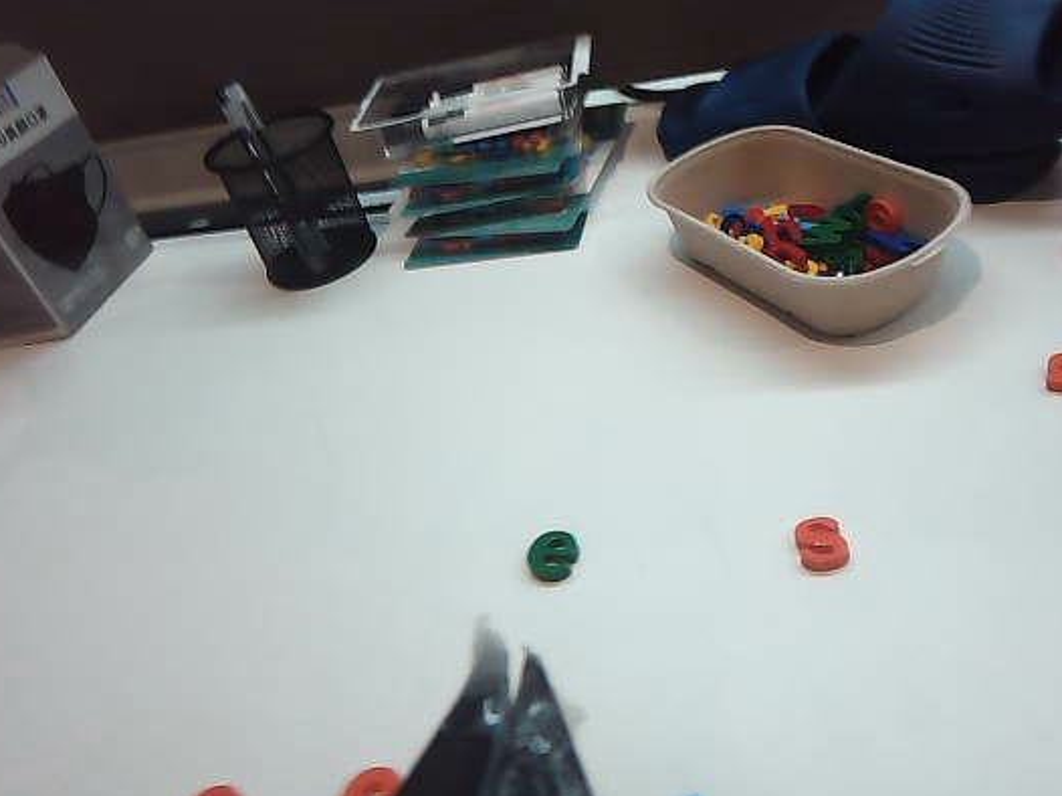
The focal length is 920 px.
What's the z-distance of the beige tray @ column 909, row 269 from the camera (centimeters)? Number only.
44.8
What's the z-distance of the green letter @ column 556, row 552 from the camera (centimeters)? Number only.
40.2
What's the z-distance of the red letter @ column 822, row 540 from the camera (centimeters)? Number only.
37.7
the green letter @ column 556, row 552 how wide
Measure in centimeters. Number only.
2.3
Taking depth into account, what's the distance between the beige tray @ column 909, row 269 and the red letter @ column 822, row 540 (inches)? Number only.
5.8
